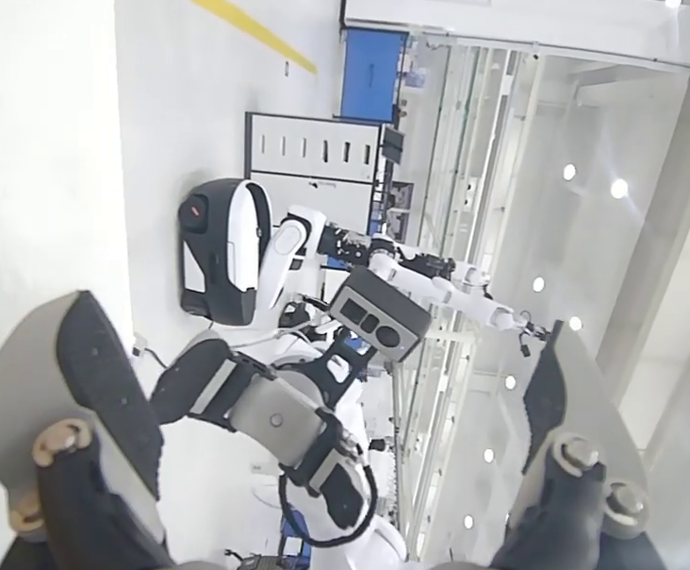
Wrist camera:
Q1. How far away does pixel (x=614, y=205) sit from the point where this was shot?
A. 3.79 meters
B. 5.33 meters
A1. B. 5.33 meters

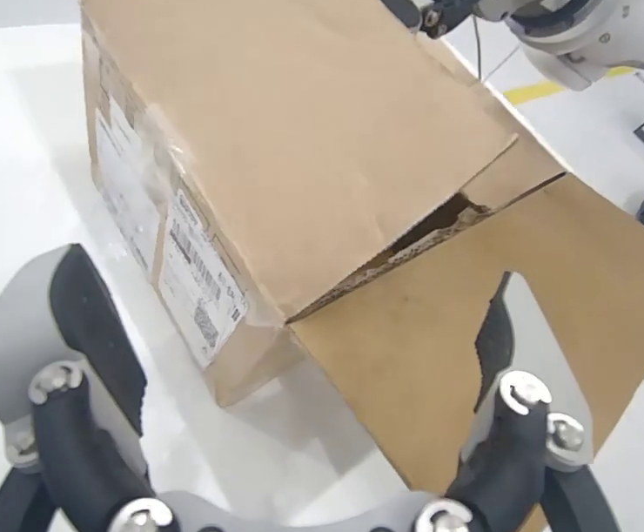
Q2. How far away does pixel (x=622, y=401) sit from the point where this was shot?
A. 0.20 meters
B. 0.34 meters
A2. A. 0.20 meters

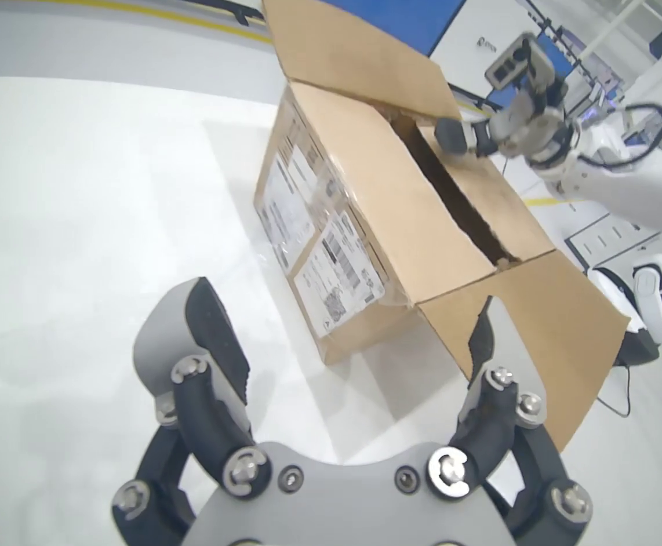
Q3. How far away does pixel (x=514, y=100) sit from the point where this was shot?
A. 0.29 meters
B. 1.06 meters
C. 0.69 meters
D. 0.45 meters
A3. A. 0.29 meters

